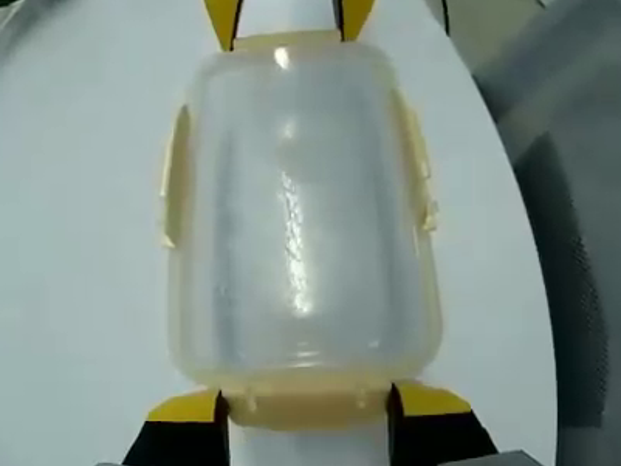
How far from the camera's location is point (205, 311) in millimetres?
180

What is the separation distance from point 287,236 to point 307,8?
0.247m

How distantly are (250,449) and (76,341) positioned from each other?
0.144 m

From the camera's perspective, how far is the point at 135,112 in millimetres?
242

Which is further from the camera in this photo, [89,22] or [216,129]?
[89,22]

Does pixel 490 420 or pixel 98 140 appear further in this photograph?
pixel 98 140

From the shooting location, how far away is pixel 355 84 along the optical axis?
22.0 centimetres

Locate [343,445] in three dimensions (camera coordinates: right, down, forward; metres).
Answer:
(0.020, 0.125, 0.165)

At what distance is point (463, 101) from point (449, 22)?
65.01 inches

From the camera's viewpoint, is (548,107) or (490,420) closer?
(490,420)

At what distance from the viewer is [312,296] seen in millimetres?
175

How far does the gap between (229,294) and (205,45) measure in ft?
0.770

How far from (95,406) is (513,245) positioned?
1.034ft

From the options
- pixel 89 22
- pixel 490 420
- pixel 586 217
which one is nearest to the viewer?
pixel 490 420

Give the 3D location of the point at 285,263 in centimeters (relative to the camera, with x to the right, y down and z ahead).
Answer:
(-1.4, 1.7, 18.1)

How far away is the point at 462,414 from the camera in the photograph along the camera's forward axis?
0.078m

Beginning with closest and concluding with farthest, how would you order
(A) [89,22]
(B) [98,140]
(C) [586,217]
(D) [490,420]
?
(D) [490,420], (C) [586,217], (B) [98,140], (A) [89,22]

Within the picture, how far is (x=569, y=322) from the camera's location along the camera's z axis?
0.198 meters

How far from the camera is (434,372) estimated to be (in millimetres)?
177

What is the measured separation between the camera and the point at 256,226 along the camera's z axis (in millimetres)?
188

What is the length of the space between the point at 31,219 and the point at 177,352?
0.190 meters

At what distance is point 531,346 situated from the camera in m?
0.178

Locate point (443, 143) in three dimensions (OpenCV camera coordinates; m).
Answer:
(0.099, -0.067, 0.225)
